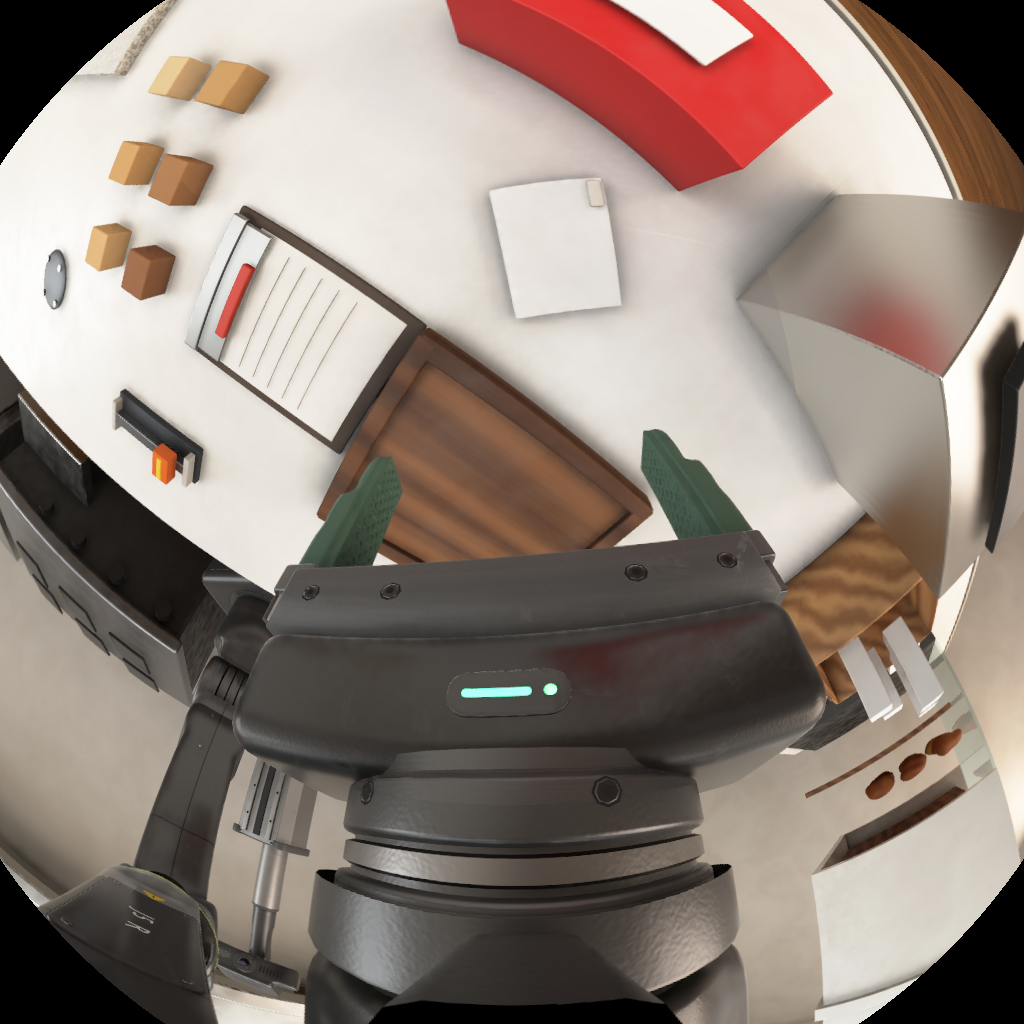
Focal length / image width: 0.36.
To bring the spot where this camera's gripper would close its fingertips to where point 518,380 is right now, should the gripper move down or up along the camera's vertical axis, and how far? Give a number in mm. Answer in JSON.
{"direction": "up", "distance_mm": 77}

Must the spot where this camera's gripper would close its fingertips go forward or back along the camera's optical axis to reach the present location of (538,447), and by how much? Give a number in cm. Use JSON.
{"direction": "forward", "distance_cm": 12.3}

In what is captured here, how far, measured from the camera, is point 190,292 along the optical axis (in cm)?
20.4

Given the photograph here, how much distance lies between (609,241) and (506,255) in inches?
2.73

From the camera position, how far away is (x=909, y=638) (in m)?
0.260

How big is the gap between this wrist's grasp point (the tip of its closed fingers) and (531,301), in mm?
134

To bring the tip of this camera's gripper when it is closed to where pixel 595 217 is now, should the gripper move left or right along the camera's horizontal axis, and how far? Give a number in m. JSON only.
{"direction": "right", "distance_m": 0.052}

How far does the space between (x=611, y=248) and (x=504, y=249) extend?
0.233ft

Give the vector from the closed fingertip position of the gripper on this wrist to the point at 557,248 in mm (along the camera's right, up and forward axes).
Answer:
(27, 149, 38)

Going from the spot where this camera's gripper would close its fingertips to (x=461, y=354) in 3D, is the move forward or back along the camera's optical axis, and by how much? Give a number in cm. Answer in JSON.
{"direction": "forward", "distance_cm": 8.2}

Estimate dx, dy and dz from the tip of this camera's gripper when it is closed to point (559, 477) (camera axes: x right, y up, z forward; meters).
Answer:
(0.036, 0.005, 0.139)

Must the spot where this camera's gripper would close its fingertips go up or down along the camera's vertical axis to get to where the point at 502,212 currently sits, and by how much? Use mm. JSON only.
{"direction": "up", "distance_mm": 170}

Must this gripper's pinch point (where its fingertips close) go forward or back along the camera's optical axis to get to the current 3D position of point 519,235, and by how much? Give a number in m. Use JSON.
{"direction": "forward", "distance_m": 0.033}

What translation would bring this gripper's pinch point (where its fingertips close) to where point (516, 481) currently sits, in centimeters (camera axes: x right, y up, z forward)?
(0.1, 0.2, 14.2)

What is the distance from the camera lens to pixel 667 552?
7.4cm

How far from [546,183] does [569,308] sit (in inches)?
3.57

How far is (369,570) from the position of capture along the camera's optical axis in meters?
0.080

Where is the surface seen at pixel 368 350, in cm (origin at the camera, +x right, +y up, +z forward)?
(-10.9, 12.2, 25.0)

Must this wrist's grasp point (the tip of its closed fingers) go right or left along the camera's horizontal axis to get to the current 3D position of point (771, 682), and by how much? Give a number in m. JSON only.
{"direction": "right", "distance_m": 0.039}

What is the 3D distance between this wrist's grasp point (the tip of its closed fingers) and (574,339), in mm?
144
